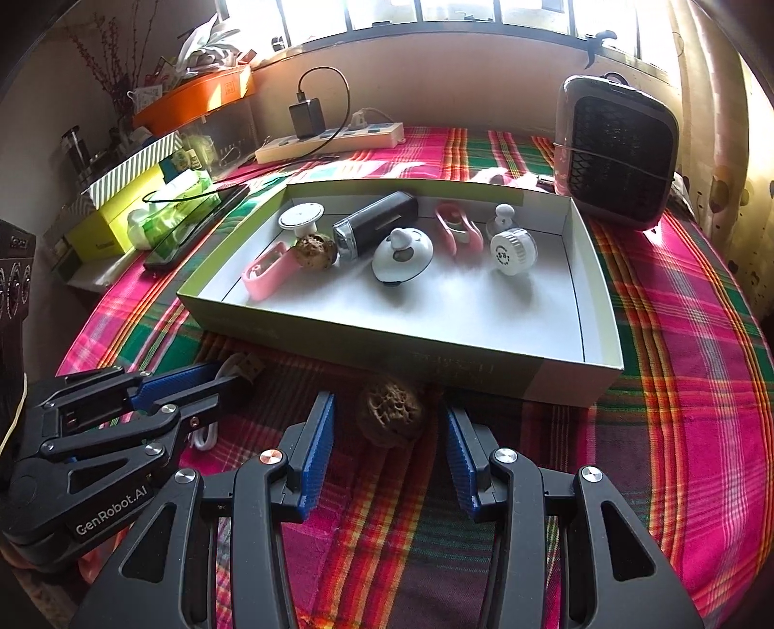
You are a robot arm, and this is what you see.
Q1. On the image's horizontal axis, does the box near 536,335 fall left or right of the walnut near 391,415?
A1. Right

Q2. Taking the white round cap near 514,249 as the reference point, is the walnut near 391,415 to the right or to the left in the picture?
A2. Left

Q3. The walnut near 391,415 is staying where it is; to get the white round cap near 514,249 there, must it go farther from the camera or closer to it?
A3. Closer

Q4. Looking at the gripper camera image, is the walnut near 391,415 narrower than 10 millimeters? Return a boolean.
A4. False

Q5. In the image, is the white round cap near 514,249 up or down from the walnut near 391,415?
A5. Up

